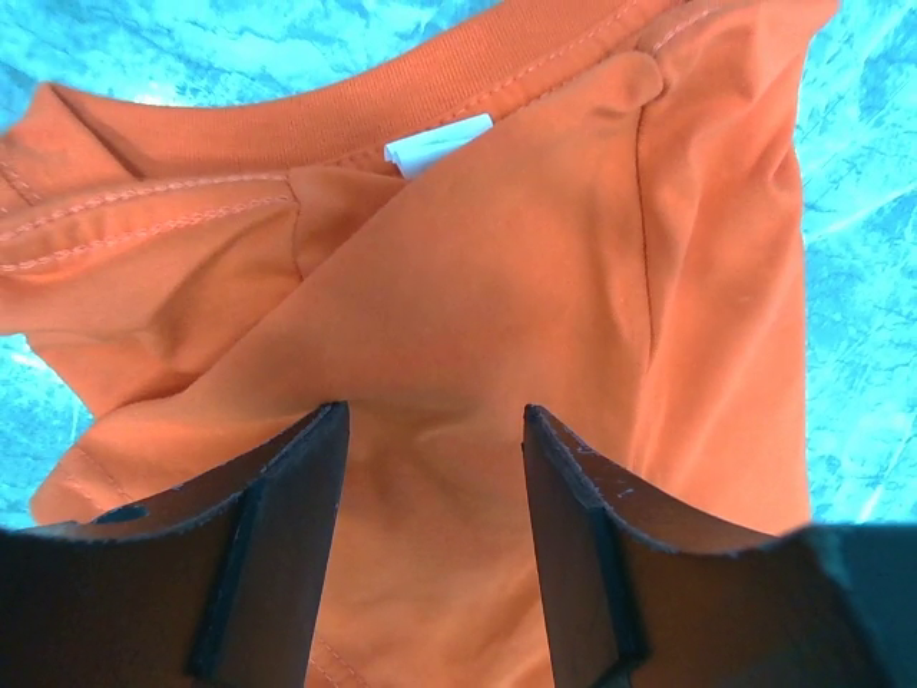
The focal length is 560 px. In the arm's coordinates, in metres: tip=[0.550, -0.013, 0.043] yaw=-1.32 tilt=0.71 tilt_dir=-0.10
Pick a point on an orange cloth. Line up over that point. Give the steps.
Orange cloth: pixel (227, 271)
Where the gripper would land: (426, 403)
Error right in the image ~ -0.050 m
Error up in the image ~ 0.038 m
Image right, in the arm's axes = (cos(yaw), sin(yaw)) = (cos(-1.32), sin(-1.32)) = (0.248, -0.969)
Image up, in the arm's axes = (-sin(yaw), cos(yaw)) = (0.969, 0.248)
Move = error right * image right + error up * image up = -0.050 * (0.248, -0.969) + 0.038 * (0.969, 0.248) = (0.024, 0.058) m
New position = tip + move = (0.550, -0.013) + (0.024, 0.058) = (0.574, 0.045) m
Distance to move = sqrt(0.024**2 + 0.058**2) = 0.063 m
Lined up before the move (within 0.02 m)? 0.063 >= 0.02, so no
